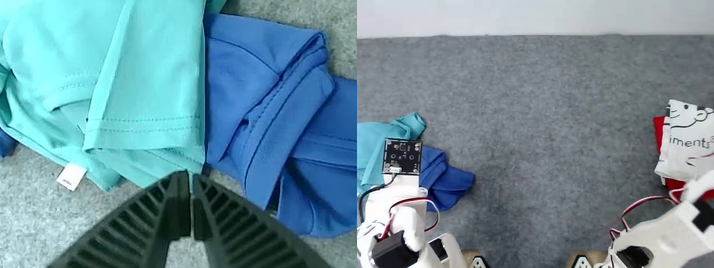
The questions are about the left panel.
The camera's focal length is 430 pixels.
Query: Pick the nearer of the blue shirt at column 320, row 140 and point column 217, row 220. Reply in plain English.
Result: Checking the blue shirt at column 320, row 140 against point column 217, row 220, the one with less depth is point column 217, row 220.
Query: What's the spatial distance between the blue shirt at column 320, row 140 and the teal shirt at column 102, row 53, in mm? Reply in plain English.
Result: As the crow flies, the blue shirt at column 320, row 140 to the teal shirt at column 102, row 53 is 141 millimeters.
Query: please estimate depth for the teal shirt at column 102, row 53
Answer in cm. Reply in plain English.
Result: The camera is separated from the teal shirt at column 102, row 53 by 26.8 centimeters.
